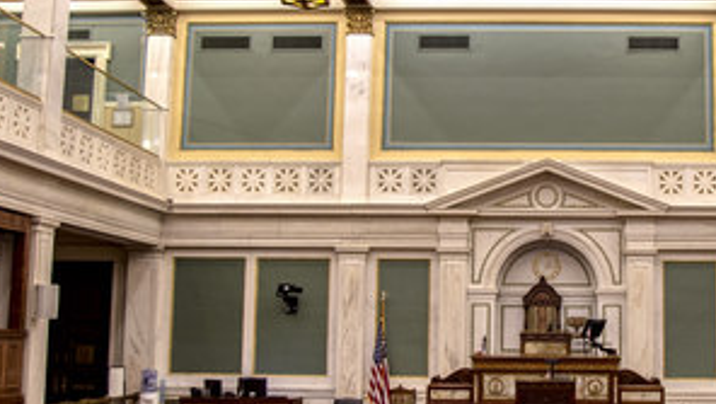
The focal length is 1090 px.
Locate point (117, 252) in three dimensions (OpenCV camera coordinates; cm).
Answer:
(-416, 86, 2034)

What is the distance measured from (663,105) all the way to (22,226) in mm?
10540

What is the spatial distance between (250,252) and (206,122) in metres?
2.56

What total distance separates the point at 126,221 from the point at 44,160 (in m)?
3.51

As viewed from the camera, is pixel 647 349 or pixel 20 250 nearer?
pixel 20 250

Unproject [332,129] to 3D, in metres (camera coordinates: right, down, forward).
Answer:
(-0.42, -1.30, 19.74)

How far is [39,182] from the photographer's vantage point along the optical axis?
595 inches

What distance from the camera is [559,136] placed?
19.0m

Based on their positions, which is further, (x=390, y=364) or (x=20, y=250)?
(x=390, y=364)

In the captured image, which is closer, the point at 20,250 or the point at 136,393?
the point at 20,250

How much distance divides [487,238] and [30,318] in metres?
7.36

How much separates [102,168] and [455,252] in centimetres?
578

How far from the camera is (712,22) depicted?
18728mm

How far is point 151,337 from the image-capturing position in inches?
772

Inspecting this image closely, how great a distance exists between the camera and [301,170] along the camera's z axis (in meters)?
19.6

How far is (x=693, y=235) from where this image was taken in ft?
59.4

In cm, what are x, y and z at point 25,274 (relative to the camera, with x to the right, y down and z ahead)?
(-419, 90, 1500)

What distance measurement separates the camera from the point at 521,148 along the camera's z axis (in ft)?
62.7

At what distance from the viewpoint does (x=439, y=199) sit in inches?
733

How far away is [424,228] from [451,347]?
207cm

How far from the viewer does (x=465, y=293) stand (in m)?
18.5
